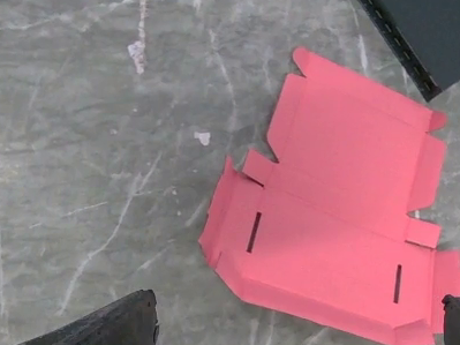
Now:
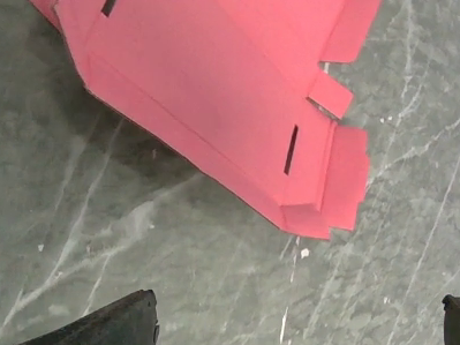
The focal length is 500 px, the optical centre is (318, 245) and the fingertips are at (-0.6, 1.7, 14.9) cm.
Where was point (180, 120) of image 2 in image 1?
[306, 294]
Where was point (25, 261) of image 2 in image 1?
out of view
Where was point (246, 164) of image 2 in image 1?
[358, 308]
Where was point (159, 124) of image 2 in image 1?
[290, 304]
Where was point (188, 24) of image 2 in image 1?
[301, 233]
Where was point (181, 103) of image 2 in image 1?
[305, 283]
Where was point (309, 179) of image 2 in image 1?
[417, 300]
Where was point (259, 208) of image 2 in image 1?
[372, 336]
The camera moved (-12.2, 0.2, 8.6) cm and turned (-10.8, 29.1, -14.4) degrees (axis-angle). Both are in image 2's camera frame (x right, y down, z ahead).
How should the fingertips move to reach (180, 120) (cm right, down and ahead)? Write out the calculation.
Match in image 1: (306, 294)
Lens distortion: small
Without the rotation = (306, 294) rotated by (10.8, -29.1, 14.4) degrees = (24, 157)
Disparity in x = 24 - 180 = -156 px
Pixels from centre = 24 - 318 = -294 px
Depth = (focal length * move right - pixels from centre * move ahead) / disparity = (500 * (-12.2) - (-294) * 8.6) / (-156) = (-6100 - (-2528.4)) / (-156) = -3571.6 / (-156) = 22.9 cm
Right of the camera = (x - centre x) * depth / focal length = (180 - 318) * 22.9 / 500 = -6.3 cm
Down from the camera = (y - centre y) * depth / focal length = (120 - 245) * 22.9 / 500 = -5.7 cm
From the fingertips = (right, down, depth) - fingertips = (-6.3, -5.7, 22.9) - (-0.6, 1.7, 14.9) = (-5.7, -7.4, 8.0) cm
Is that point where the fingertips would close? no
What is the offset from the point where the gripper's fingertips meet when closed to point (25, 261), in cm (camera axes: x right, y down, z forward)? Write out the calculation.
Match in image 1: out of view, so can't triangulate
Depth by eye ≈ 20.6 cm
Right of the camera = (x - centre x) * depth / focal length = (25 - 318) * 20.6 / 500 = -12.1 cm
Down from the camera = (y - centre y) * depth / focal length = (261 - 245) * 20.6 / 500 = 0.7 cm
From the fingertips = (right, down, depth) - fingertips = (-12.1, 0.7, 20.6) - (-0.6, 1.7, 14.9) = (-11.5, -1.0, 5.7) cm
Is that point where the fingertips would close? no
